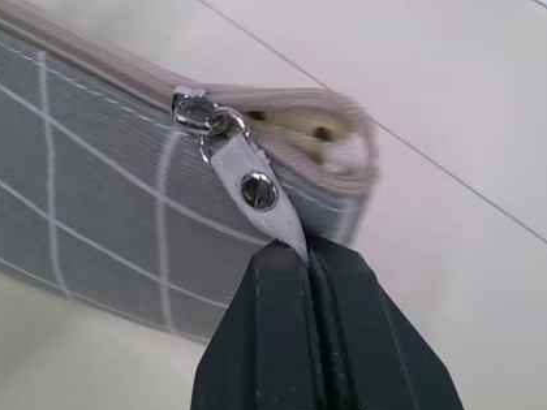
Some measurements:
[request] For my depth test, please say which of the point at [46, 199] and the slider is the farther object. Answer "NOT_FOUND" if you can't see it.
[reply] I'd go with the point at [46, 199].
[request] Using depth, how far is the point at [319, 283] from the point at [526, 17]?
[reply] Close to 42.9 cm.
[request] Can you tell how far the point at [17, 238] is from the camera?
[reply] About 16.4 cm from the camera.
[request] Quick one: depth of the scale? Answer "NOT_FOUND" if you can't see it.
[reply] NOT_FOUND
